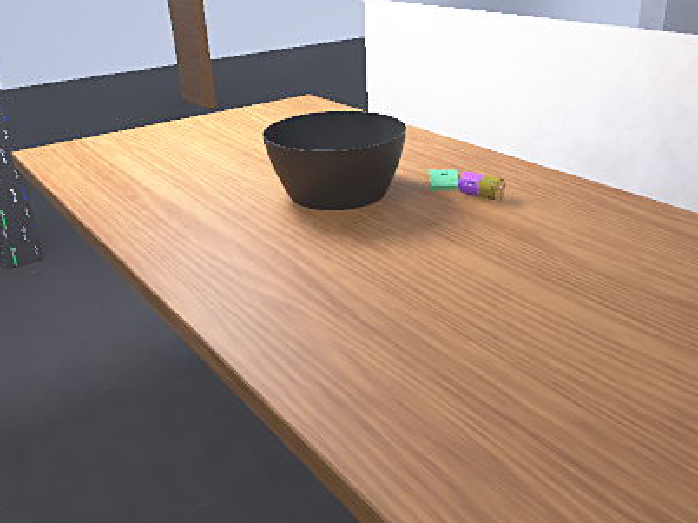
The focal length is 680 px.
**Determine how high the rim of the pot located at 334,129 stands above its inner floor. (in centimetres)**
9.1

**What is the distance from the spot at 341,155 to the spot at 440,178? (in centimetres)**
21.2

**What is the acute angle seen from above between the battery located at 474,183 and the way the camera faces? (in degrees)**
49

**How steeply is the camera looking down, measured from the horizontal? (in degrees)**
27

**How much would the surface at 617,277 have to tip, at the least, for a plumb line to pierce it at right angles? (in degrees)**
0

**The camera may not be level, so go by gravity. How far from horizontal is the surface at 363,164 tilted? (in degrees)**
77

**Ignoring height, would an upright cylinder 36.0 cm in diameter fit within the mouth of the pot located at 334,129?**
no

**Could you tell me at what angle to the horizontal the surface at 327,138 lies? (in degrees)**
73

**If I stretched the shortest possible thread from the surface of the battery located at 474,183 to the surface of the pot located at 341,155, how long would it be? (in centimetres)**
9.4

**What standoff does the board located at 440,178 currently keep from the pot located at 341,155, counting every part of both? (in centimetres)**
5.9

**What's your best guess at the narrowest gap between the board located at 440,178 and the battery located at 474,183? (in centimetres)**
0.9

